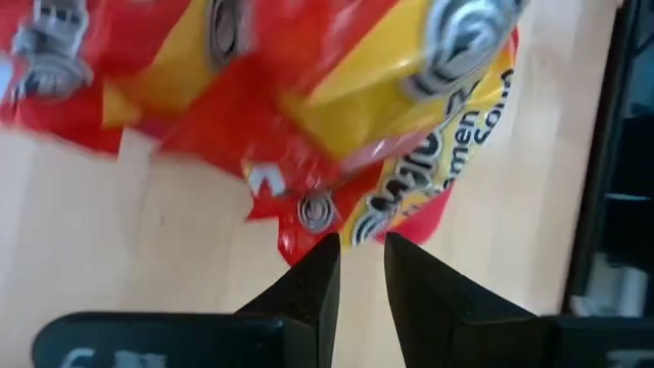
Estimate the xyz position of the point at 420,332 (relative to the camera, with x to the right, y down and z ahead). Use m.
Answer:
(0.020, 0.032, 0.073)

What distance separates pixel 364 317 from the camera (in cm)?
21.6

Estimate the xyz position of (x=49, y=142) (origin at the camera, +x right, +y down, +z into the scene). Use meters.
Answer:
(-0.129, -0.021, 0.150)

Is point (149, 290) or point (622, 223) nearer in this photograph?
point (149, 290)

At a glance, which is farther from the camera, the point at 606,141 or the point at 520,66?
the point at 606,141

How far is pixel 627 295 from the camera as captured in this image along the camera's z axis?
1.009ft

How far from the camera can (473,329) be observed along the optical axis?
0.170 ft

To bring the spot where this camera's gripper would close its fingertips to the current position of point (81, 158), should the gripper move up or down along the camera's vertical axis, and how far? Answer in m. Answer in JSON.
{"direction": "up", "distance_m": 0.033}

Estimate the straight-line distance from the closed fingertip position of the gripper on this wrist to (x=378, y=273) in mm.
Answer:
116

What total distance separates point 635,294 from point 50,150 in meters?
0.463

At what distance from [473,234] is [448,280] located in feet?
0.631

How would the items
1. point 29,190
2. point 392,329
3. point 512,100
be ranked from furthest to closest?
point 512,100 > point 392,329 > point 29,190

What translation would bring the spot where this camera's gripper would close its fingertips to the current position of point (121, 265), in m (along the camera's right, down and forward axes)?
(-0.115, 0.020, 0.054)

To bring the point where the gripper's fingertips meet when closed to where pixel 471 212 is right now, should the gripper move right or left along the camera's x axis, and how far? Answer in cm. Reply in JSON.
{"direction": "right", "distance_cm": 9.4}

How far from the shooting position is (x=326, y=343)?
69 millimetres

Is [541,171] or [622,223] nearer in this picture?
[541,171]

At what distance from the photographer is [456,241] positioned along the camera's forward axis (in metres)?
0.240

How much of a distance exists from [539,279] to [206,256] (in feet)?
0.865

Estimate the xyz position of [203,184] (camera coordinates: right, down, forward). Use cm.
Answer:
(-6.7, -0.2, 17.5)

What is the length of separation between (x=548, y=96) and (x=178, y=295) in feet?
0.989

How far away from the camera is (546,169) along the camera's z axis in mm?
269

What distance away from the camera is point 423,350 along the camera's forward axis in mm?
72

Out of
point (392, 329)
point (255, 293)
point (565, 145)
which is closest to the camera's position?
point (255, 293)

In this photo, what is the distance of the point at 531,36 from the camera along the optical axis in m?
0.253

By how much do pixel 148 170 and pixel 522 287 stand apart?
0.284 meters

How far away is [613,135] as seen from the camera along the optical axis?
0.290 meters

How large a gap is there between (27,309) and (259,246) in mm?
108
